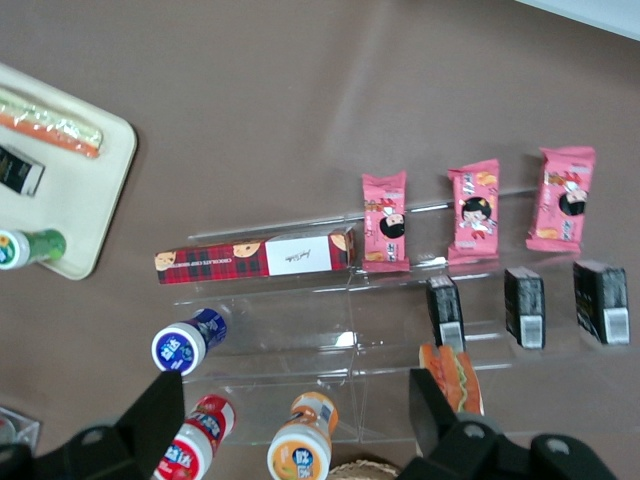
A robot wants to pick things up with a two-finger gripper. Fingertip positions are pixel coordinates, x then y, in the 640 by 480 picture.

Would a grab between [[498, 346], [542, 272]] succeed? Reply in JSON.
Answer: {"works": true}

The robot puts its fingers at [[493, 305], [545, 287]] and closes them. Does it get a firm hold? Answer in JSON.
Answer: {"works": true}

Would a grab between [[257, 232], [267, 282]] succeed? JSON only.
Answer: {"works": true}

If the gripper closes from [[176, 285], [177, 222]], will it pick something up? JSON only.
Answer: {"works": false, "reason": "off_balance"}

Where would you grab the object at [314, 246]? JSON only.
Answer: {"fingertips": [[252, 233], [258, 282]]}

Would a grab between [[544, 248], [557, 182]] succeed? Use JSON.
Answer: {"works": false, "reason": "too_narrow"}

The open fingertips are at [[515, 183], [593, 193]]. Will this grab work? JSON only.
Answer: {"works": true}

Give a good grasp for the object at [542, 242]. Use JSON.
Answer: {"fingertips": [[516, 193], [591, 194]]}

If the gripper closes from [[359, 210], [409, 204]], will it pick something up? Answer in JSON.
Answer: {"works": true}

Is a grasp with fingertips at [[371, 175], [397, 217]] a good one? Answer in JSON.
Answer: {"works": false, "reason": "too_narrow"}

